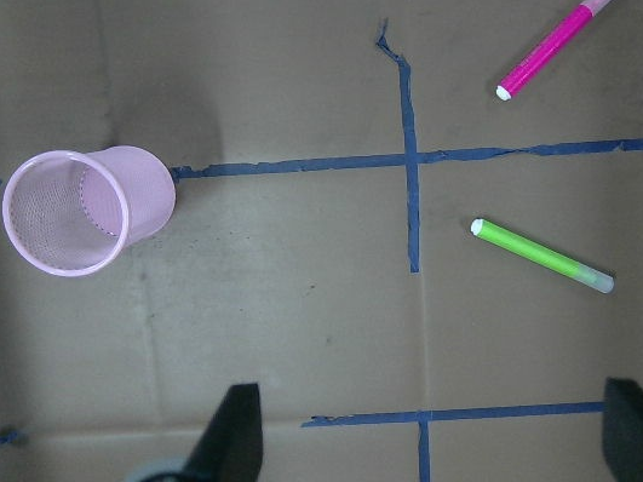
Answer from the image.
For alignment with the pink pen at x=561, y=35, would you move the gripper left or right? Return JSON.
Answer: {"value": "right"}
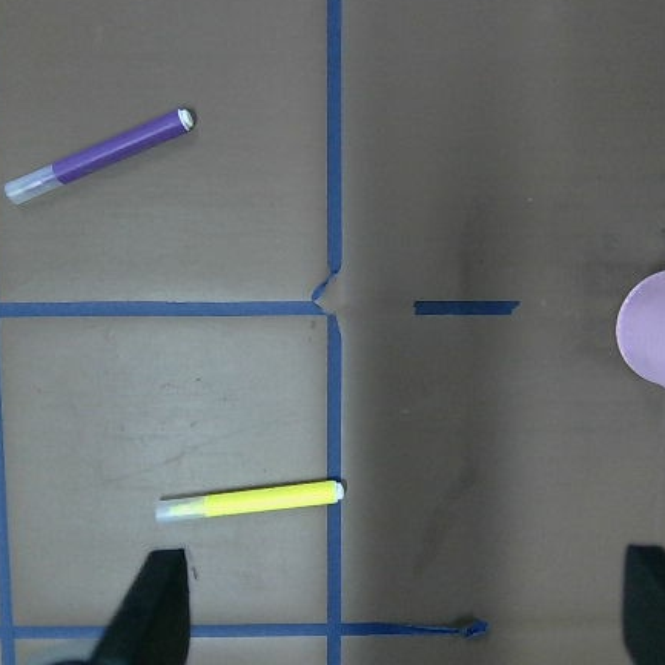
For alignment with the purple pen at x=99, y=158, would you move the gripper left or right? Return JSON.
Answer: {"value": "left"}
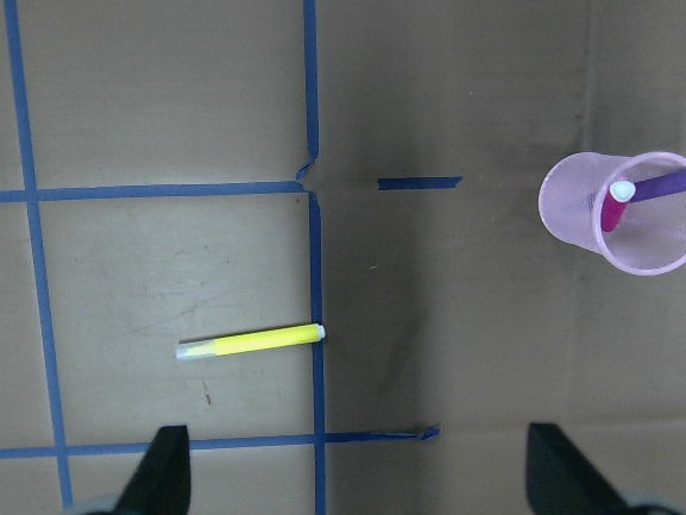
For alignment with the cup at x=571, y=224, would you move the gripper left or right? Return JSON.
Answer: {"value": "right"}
